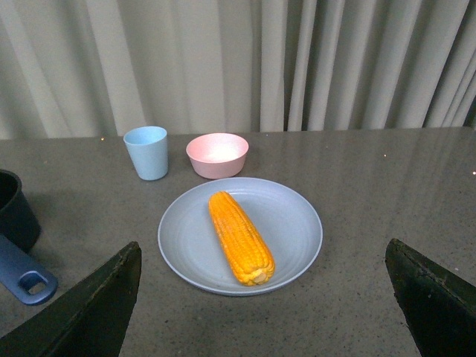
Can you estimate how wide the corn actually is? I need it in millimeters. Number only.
49
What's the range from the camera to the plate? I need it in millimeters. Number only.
452
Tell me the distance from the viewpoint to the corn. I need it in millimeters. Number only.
345
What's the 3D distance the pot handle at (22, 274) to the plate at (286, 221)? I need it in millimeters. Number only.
328
